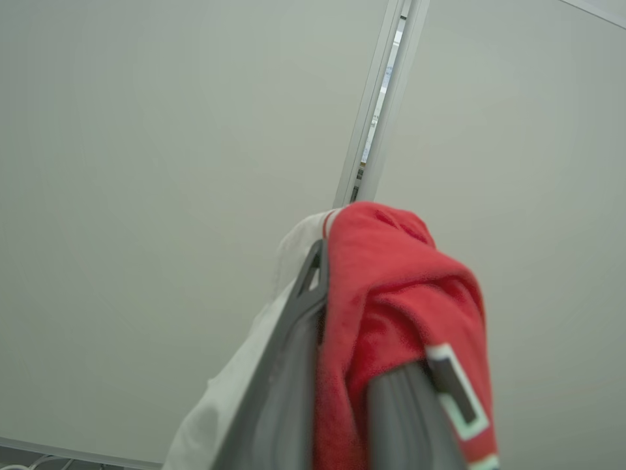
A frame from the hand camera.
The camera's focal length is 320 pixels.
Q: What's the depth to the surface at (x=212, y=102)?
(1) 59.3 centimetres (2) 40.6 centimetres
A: (1)
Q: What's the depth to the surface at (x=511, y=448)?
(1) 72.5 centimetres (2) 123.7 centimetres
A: (1)
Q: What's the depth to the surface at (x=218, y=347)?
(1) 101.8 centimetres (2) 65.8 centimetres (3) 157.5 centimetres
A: (2)
